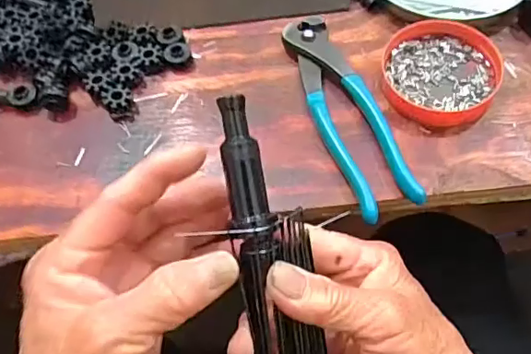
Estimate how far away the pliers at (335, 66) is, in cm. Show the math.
Edges: (315, 16), (417, 204)
Real size parallel to the image plane ≈ 14.2 cm
Size in the image = sqrt((417 - 315)^2 + (204 - 16)^2) = 214 px
Focal length ≈ 530 px
Distance from the camera = focal length * real size / size in the image = 530 * 14.2 / 214 = 35.2 cm
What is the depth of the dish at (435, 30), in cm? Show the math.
Edges: (381, 73), (503, 73)
Real size parallel to the image plane ≈ 8.5 cm
Size in the image = 503 - 381 = 122 px
Distance from the camera = focal length * real size / size in the image = 530 * 8.5 / 122 = 36.9 cm
